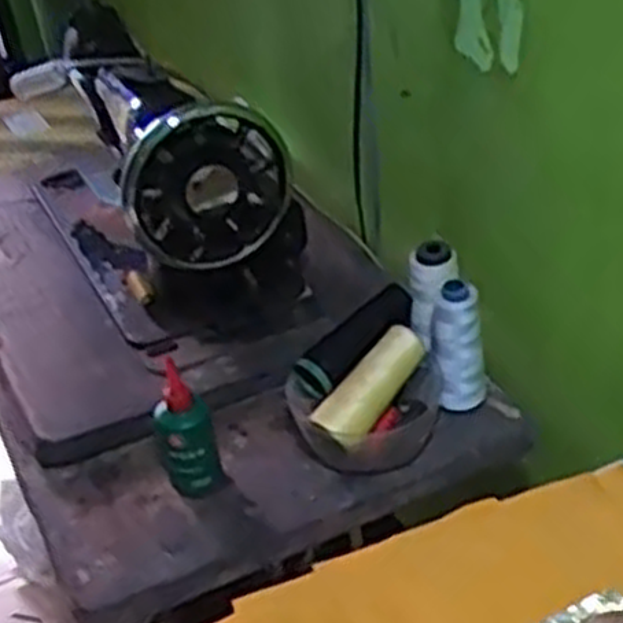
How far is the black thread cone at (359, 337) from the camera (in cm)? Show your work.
Edge pixels: (298, 389), (408, 294)
Real size ≈ 11.7 cm
Size in pixels = √((408 - 298)² + (389 - 294)²) = 145 px
Focal length ≈ 1060 px
Distance = focal length · real size / size in pixels = 1060 · 11.7 / 145 = 85.5 cm
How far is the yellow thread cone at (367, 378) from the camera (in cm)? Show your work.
Edge pixels: (420, 338), (330, 436)
Real size ≈ 10.5 cm
Size in pixels = √((420 - 330)² + (436 - 338)²) = 133 px
Distance = focal length · real size / size in pixels = 1060 · 10.5 / 133 = 83.7 cm
